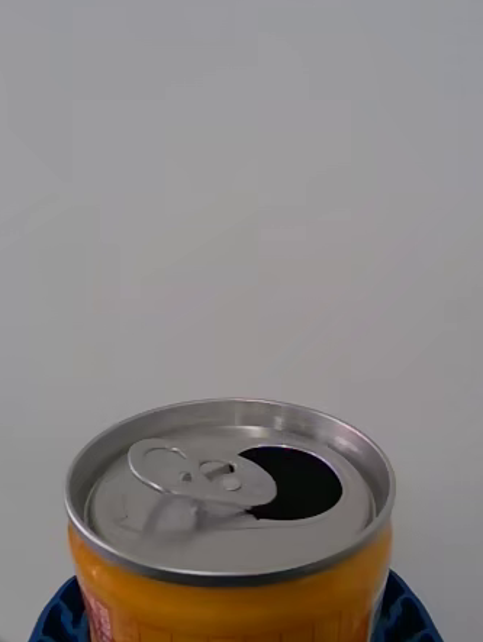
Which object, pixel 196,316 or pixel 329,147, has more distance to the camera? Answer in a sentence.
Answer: It would be pixel 196,316.
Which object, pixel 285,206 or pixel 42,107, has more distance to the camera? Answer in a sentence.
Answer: It would be pixel 42,107.
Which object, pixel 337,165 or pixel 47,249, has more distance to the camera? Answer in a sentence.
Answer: It would be pixel 47,249.
